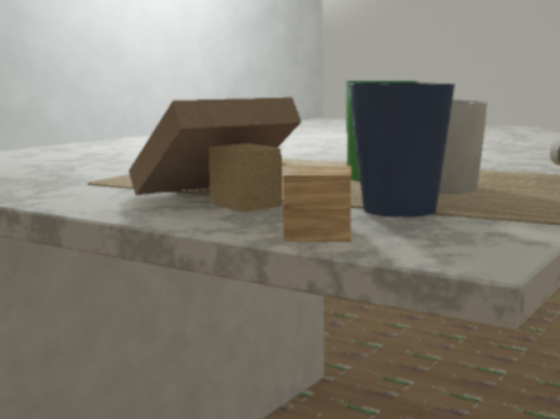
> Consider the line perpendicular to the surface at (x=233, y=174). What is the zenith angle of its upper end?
90°.
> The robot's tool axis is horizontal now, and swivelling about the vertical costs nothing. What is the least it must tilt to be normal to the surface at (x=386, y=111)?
7°.
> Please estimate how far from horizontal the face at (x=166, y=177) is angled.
34°.
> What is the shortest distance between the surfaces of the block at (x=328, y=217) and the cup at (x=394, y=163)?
0.037 m.
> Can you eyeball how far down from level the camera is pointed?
11°.
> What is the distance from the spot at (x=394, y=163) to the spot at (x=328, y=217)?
0.094 m.
